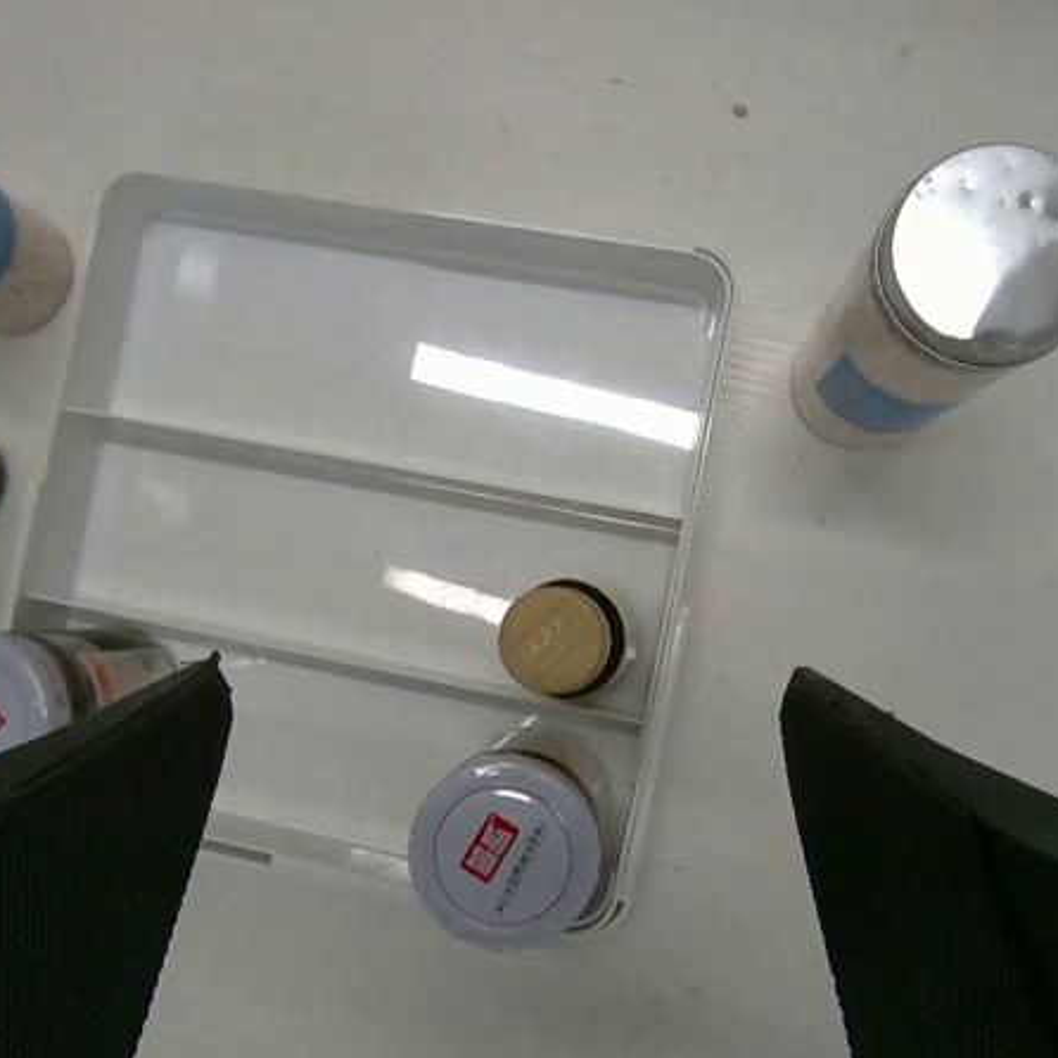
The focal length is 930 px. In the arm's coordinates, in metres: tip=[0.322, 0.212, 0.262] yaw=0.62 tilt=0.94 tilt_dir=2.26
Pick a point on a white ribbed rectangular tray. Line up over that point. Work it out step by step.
White ribbed rectangular tray: at (347, 425)
Where the gripper would land: (552, 665)
Gap right in the picture ≈ -0.103 m
Gap up in the picture ≈ 0.096 m
Picture right, in the arm's axes = (cos(yaw), sin(yaw)) = (cos(0.62), sin(0.62)) = (0.814, 0.581)
Picture up, in the arm's axes = (-sin(yaw), cos(yaw)) = (-0.581, 0.814)
Move = gap right × picture right + gap up × picture up = -0.103 × (0.814, 0.581) + 0.096 × (-0.581, 0.814) = (-0.140, 0.018) m
Goal = tip + move = (0.322, 0.212) + (-0.140, 0.018) = (0.182, 0.230) m
Length of the move = √((-0.140)² + 0.018²) = 0.141 m
Lined up before the move (within 0.02 m)? 0.141 ≥ 0.02, so no
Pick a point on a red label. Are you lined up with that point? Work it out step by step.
Red label: at (496, 836)
Where the gripper would land: (552, 665)
Gap right in the picture ≈ -0.022 m
Gap up in the picture ≈ -0.057 m
Picture right, in the arm's axes = (cos(yaw), sin(yaw)) = (cos(0.62), sin(0.62)) = (0.814, 0.581)
Picture up, in the arm's axes = (-sin(yaw), cos(yaw)) = (-0.581, 0.814)
Move = gap right × picture right + gap up × picture up = -0.022 × (0.814, 0.581) + (-0.057) × (-0.581, 0.814) = (0.015, -0.059) m
Goal = tip + move = (0.322, 0.212) + (0.015, -0.059) = (0.337, 0.153) m
Length of the move = √(0.015² + (-0.059)²) = 0.061 m
Lined up (within 0.02 m)? 0.061 ≥ 0.02, so no
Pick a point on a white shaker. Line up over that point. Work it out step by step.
White shaker: at (985, 262)
Where the gripper would land: (552, 665)
Gap right in the picture ≈ 0.113 m
Gap up in the picture ≈ 0.106 m
Picture right, in the arm's axes = (cos(yaw), sin(yaw)) = (cos(0.62), sin(0.62)) = (0.814, 0.581)
Picture up, in the arm's axes = (-sin(yaw), cos(yaw)) = (-0.581, 0.814)
Move = gap right × picture right + gap up × picture up = 0.113 × (0.814, 0.581) + 0.106 × (-0.581, 0.814) = (0.030, 0.152) m
Goal = tip + move = (0.322, 0.212) + (0.030, 0.152) = (0.352, 0.364) m
Length of the move = √(0.030² + 0.152²) = 0.155 m
Lined up before the move (within 0.02 m)? 0.155 ≥ 0.02, so no
